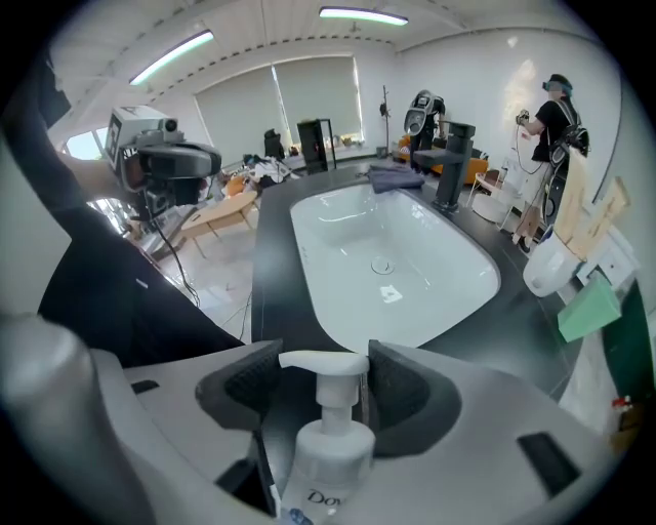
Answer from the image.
Tell me how far into the scene point (277,218) sits, measured from the camera. Measure in centimeters. 34.7 cm
Tell me how far into the scene point (284,249) sits, measured from the camera. Measure in centimeters. 26.4 cm
Tell me how far into the scene point (298,263) sits, measured from the camera. Measure in centimeters. 23.7 cm
Tell me how far into the scene point (237,135) sits, measured from the camera. Measure in centimeters. 249.1 cm
Tell me how far into the scene point (249,201) sits, measured from the camera. Measure in centimeters. 138.4 cm
Tell me how far into the scene point (261,204) sits, measured from the camera. Measure in centimeters. 42.9 cm
Work out how far point (255,142) is from the camera's viewpoint. Measure in centimeters. 268.3 cm
